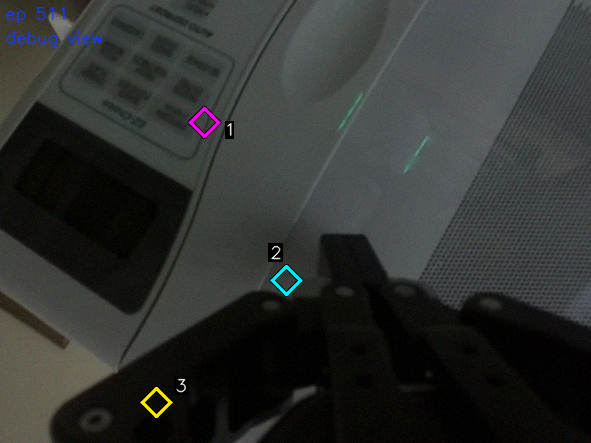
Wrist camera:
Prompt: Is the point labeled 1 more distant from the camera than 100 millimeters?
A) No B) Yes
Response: B

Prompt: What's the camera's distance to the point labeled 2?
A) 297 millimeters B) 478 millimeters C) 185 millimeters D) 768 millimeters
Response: C

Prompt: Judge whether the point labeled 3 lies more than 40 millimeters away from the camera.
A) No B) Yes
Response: B

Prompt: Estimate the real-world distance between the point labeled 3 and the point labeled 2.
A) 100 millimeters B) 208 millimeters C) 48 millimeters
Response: A

